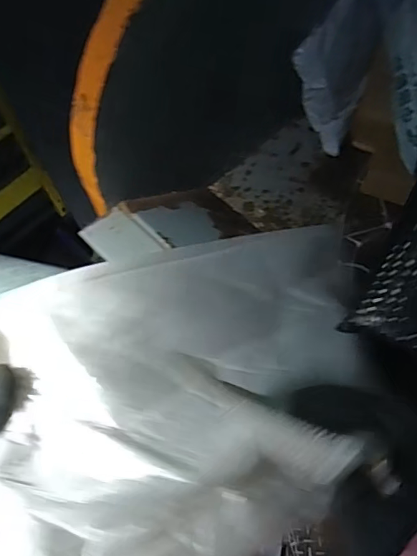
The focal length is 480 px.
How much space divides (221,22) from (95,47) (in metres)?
0.33

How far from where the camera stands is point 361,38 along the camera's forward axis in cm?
76.0

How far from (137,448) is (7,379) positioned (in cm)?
9.6

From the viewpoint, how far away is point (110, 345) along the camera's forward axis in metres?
0.33

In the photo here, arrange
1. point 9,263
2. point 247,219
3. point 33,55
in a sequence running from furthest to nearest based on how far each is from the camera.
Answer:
point 33,55 → point 247,219 → point 9,263

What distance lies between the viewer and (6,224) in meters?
1.66

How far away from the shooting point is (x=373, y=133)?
78.6 cm

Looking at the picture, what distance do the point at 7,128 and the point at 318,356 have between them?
4.562 ft

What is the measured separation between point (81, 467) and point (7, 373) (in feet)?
0.26

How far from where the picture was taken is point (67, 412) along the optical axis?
0.30 m

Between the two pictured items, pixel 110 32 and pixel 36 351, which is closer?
pixel 36 351

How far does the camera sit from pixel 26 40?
59.58 inches

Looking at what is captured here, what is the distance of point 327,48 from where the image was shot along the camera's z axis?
28.39 inches

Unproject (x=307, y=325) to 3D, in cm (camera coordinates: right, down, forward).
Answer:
(9.2, 4.7, 44.6)

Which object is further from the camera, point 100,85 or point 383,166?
point 383,166

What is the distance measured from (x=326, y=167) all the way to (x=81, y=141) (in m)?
0.41

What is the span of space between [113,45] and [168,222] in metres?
0.21

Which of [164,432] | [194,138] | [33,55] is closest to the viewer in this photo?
[164,432]

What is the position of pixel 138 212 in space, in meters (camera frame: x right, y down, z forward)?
(-0.091, -0.079, 0.652)

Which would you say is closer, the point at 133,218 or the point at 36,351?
the point at 36,351

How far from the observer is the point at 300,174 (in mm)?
802

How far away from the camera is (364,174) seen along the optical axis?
787mm

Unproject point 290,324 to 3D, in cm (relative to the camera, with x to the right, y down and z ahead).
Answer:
(7.5, 4.5, 43.9)
